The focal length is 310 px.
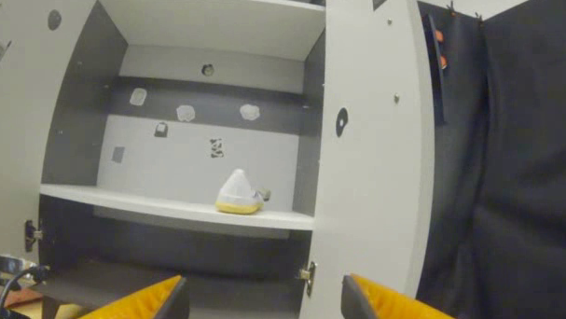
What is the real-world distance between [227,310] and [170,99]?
0.587 metres

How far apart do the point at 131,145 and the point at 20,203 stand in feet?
1.321

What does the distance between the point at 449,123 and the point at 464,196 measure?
32.8cm

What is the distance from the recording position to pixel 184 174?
0.723m

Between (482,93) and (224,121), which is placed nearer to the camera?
(224,121)

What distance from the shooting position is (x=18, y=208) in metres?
0.311

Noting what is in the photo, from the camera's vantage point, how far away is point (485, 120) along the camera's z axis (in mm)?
1053

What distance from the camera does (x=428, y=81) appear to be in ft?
0.767

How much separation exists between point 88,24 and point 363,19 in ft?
1.703

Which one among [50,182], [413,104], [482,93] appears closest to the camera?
[413,104]

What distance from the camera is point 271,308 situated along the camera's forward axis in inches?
18.36

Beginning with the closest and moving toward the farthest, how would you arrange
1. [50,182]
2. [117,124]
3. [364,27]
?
[364,27] → [50,182] → [117,124]

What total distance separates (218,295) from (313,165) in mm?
339

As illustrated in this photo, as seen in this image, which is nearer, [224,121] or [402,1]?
[402,1]

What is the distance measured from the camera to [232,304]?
465mm

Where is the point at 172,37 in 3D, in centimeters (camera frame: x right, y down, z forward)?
(-28.3, -35.8, 67.7)

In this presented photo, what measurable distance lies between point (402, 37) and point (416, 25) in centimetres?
2.1

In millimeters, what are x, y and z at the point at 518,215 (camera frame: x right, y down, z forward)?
(868, 232, 824)

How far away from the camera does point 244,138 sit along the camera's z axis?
0.758 metres

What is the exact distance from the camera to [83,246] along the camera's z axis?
54.9cm

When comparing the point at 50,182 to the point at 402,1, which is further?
the point at 50,182

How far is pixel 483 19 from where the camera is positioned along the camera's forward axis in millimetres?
1104

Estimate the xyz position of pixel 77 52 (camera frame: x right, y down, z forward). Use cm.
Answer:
(-39.7, -23.8, 44.8)
